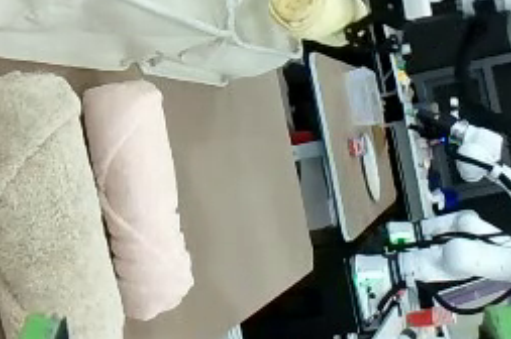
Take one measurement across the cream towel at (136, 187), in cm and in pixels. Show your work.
Actual span ≈ 20.9 cm
Edges: (118, 83), (159, 313)
Span in pixels = √((159 - 118)² + (313 - 83)²) = 234 px
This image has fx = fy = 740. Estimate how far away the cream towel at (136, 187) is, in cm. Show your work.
Distance from the camera = focal length × actual span / span in pixels = 740 × 20.9 / 234 = 66.1 cm
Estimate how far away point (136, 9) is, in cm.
53.9
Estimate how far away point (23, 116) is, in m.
0.47
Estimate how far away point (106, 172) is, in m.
0.64
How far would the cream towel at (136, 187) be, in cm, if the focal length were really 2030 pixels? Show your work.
Distance from the camera = focal length × actual span / span in pixels = 2030 × 20.9 / 234 = 181.3 cm
